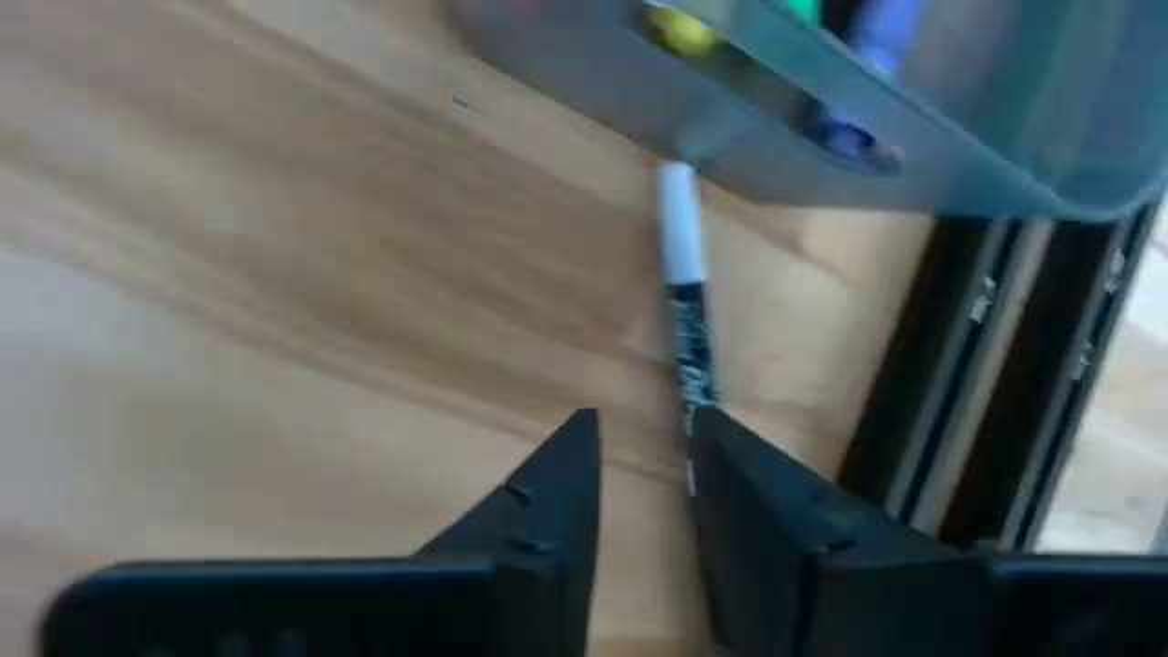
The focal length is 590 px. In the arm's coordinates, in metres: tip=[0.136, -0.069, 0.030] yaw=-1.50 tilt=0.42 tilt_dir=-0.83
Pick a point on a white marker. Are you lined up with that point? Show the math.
White marker: at (681, 291)
Spot straight below the gripper: (570, 379)
Error right in the picture ~ 0.031 m
Error up in the picture ~ 0.024 m
Picture right, in the arm's axes = (cos(yaw), sin(yaw)) = (cos(-1.50), sin(-1.50)) = (0.071, -0.997)
Picture up, in the arm's axes = (-sin(yaw), cos(yaw)) = (0.997, 0.071)
Move = error right * picture right + error up * picture up = 0.031 * (0.071, -0.997) + 0.024 * (0.997, 0.071) = (0.026, -0.029) m
Target = tip + move = (0.136, -0.069) + (0.026, -0.029) = (0.162, -0.098) m
Length of the move = sqrt(0.026**2 + (-0.029)**2) = 0.039 m
Lined up (within 0.02 m)? 0.039 >= 0.02, so no
